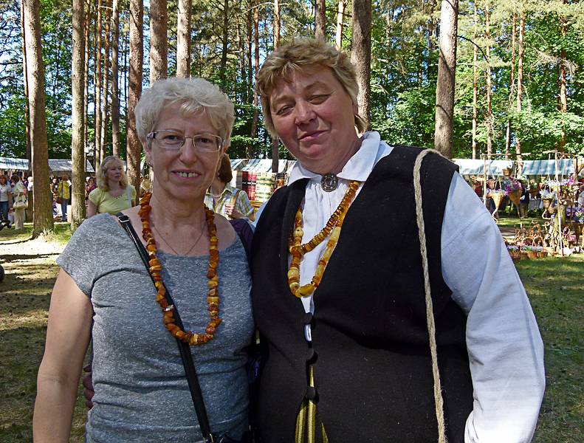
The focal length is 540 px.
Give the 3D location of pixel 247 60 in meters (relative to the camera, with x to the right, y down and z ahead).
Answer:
(-2.85, -10.39, 34.50)

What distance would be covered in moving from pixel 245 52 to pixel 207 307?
34.7m

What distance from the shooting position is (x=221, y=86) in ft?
101

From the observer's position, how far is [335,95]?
1947 mm

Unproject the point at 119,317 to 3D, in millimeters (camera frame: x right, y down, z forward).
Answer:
(-560, 311, 1743)

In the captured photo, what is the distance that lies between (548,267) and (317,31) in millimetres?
7946

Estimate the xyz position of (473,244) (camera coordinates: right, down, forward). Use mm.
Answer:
(525, 65, 1548)

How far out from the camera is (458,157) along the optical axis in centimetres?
3444

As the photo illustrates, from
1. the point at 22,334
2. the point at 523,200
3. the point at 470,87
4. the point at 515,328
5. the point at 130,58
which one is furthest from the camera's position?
the point at 470,87

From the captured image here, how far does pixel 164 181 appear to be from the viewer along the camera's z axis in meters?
1.96

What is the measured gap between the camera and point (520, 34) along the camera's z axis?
27.1 metres

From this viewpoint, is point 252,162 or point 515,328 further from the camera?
point 252,162

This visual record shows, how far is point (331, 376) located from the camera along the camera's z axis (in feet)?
5.48

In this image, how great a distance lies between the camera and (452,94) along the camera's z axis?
9.84 metres

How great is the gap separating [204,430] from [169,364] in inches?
9.6

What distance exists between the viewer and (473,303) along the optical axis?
5.14 ft

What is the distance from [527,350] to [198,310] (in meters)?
1.04

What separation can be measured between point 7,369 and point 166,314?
414 cm

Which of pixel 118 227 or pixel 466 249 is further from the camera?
pixel 118 227

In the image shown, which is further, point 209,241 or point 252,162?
point 252,162

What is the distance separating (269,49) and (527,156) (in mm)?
16599

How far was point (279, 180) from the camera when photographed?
663 inches

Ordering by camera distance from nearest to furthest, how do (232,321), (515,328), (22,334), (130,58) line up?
(515,328)
(232,321)
(22,334)
(130,58)
